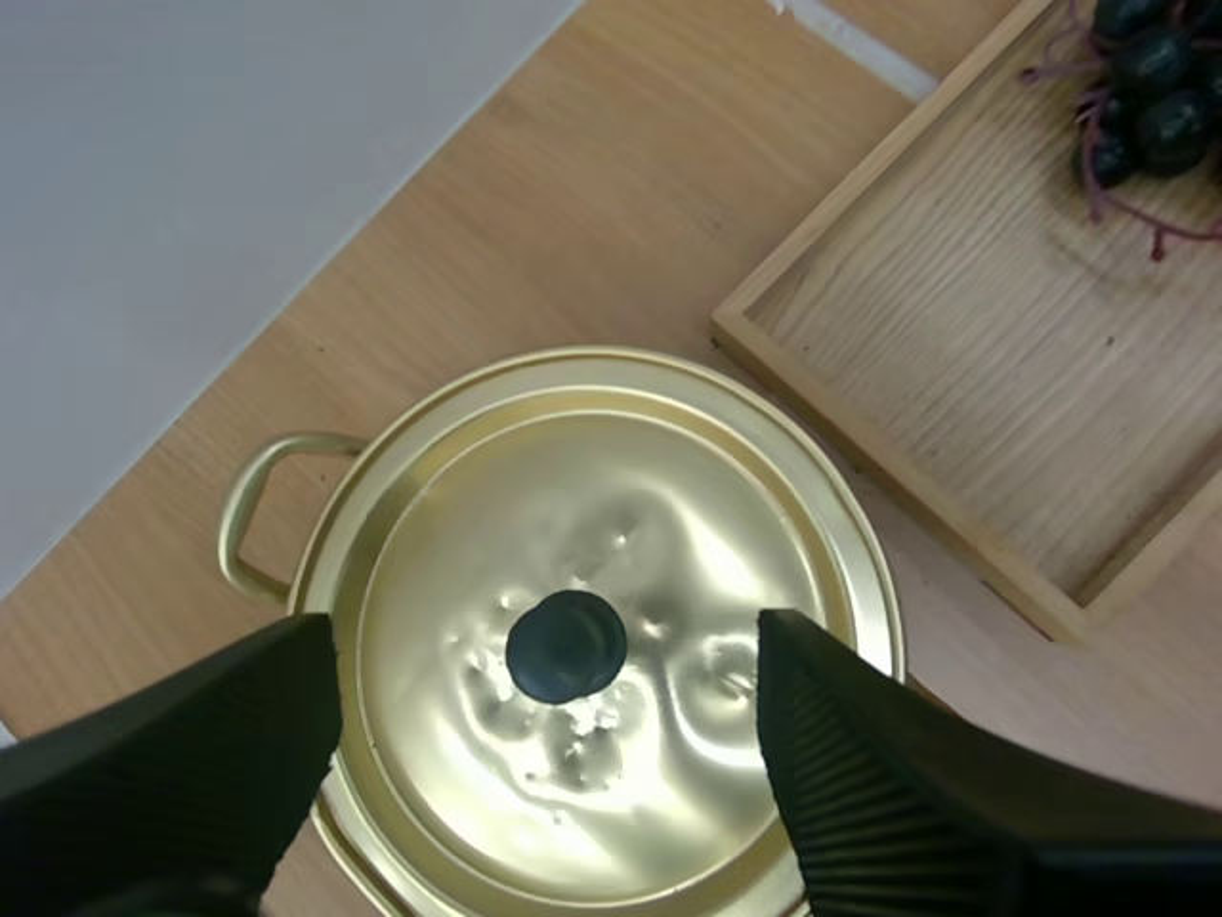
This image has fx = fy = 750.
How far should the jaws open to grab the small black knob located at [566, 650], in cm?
3.1
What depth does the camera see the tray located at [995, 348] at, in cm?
26.0
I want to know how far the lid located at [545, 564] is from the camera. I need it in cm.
20.3
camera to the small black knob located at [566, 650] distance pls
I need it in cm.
17.3
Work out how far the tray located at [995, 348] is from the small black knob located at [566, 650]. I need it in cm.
18.8
